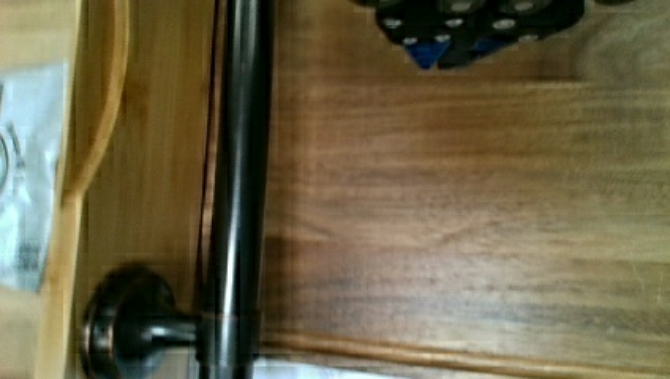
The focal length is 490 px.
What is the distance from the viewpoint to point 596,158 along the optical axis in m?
0.232

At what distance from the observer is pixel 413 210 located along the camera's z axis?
0.812 feet

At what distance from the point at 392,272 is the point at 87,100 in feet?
0.514

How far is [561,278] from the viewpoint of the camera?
0.751ft

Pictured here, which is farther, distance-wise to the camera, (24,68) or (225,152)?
(24,68)

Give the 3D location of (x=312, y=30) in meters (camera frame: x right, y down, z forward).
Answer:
(-0.017, -0.086, 0.272)

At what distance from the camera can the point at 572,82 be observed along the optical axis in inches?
9.38

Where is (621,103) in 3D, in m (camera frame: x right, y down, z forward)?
(0.133, -0.038, 0.232)

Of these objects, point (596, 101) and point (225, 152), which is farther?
point (596, 101)

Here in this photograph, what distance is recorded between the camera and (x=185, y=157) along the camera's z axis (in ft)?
0.819

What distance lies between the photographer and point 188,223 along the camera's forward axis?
255mm

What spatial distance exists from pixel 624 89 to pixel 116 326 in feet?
0.804

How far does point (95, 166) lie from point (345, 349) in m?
0.145

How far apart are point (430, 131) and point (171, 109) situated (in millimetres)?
129

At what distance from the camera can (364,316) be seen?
0.810ft

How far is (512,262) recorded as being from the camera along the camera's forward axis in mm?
234

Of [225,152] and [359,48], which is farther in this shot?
[359,48]

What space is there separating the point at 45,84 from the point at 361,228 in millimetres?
189

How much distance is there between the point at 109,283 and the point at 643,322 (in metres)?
0.230

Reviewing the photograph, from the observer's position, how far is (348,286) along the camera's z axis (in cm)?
25.0

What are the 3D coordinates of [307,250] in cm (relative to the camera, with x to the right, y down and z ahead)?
(-1.9, 3.5, 25.7)
